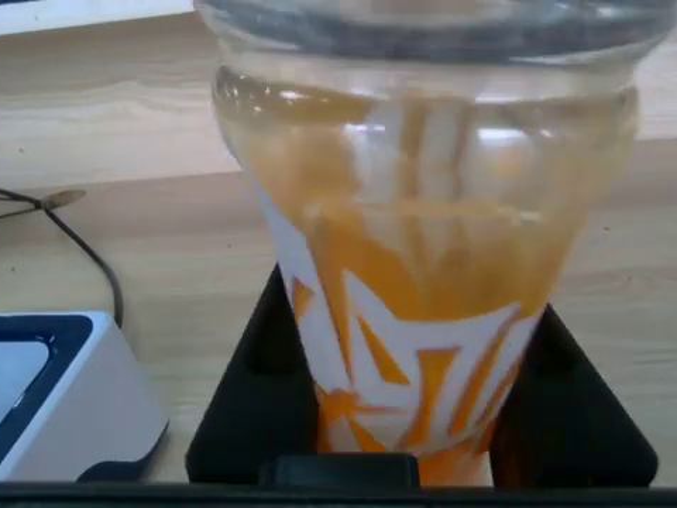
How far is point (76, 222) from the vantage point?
0.44 metres

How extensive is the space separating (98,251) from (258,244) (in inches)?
5.42

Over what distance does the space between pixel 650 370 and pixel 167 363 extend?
248 millimetres

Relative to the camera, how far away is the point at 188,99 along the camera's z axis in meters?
0.47

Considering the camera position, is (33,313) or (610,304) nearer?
(33,313)

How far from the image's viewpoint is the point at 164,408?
209 mm

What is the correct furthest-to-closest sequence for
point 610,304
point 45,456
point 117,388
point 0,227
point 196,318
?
point 0,227
point 196,318
point 610,304
point 117,388
point 45,456

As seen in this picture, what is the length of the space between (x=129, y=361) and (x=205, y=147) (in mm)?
349

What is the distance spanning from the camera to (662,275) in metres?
0.26

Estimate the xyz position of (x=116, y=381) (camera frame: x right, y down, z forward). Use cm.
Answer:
(-8.4, 4.9, 17.8)

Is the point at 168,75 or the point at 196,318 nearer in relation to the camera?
the point at 196,318

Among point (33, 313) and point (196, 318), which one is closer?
point (33, 313)

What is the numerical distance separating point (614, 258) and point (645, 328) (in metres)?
0.07

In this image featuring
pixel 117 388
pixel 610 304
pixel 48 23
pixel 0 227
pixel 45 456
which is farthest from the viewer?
pixel 0 227

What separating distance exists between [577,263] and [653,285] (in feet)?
0.14

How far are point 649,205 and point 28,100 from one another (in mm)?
583

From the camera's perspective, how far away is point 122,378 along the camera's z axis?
7.12 inches

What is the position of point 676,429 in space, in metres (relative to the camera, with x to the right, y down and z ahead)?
(0.140, 0.073, 0.182)

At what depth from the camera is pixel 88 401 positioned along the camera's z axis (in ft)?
0.53

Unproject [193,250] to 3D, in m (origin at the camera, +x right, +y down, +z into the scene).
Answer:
(-0.114, -0.003, 0.367)

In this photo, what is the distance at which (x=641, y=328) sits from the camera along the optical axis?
0.762ft

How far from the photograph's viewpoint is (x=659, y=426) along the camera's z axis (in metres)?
0.18

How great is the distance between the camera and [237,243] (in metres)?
0.37
